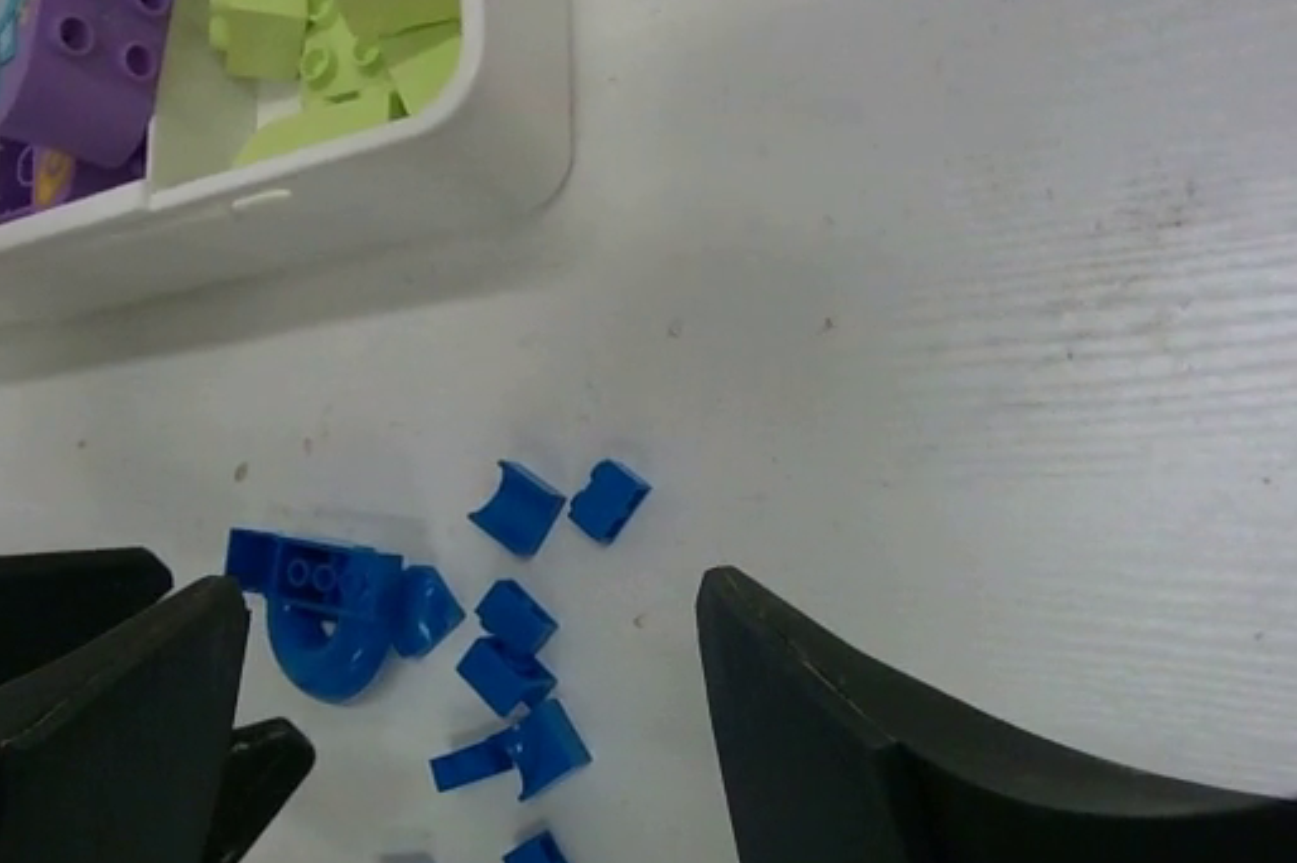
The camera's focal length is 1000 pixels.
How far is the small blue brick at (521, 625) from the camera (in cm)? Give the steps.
Real size ~ 1.7 cm
Endpoints: (487, 592), (541, 645)
Size in pixels = sqrt((541 - 487)**2 + (645 - 592)**2) = 76 px
Distance = focal length * real size / size in pixels = 1000 * 1.7 / 76 = 22.4 cm
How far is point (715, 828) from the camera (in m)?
0.203
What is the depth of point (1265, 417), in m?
0.166
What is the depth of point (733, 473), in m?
0.210
